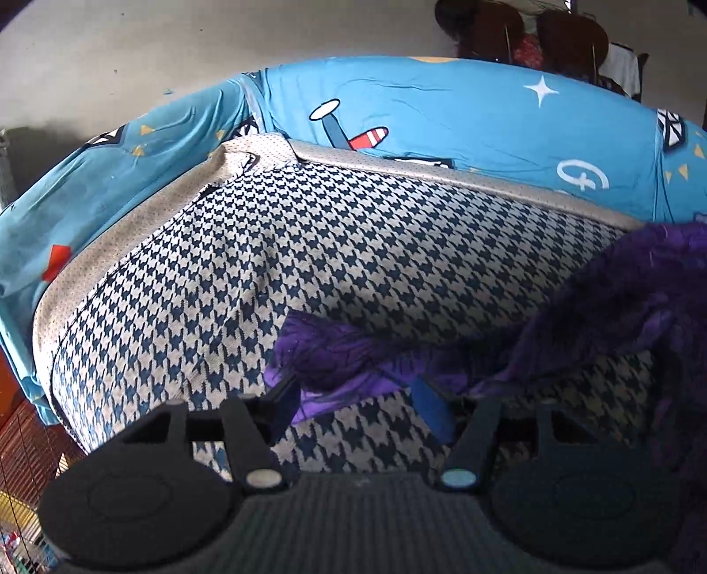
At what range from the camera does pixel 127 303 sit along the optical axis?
0.302 meters

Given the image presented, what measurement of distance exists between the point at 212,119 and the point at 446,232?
0.434 metres

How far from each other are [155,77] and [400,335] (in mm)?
886

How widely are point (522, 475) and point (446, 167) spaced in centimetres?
45.4

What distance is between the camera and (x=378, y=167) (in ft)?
1.474

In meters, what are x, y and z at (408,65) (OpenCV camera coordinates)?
(0.071, -0.360, 0.399)

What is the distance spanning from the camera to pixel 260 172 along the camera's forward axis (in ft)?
1.623

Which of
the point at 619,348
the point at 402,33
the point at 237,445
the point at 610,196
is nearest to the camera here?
the point at 237,445

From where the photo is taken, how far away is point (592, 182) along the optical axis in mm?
343

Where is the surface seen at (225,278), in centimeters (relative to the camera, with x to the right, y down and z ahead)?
(-14.1, -2.6, 32.1)

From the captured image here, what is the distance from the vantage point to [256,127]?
20.95 inches

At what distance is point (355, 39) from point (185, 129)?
3.105ft

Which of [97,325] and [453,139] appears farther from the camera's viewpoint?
[453,139]

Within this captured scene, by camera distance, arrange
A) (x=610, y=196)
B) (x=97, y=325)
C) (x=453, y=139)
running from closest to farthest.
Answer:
(x=97, y=325) → (x=610, y=196) → (x=453, y=139)

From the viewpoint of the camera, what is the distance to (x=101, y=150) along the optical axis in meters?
0.314

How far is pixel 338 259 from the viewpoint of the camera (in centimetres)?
33.4

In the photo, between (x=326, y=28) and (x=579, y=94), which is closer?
(x=579, y=94)

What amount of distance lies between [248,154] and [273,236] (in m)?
0.247

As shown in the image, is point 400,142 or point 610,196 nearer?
point 610,196

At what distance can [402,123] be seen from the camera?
1.470 feet

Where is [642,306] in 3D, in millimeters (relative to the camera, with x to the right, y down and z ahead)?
(241, 3, 205)

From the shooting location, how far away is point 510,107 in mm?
359
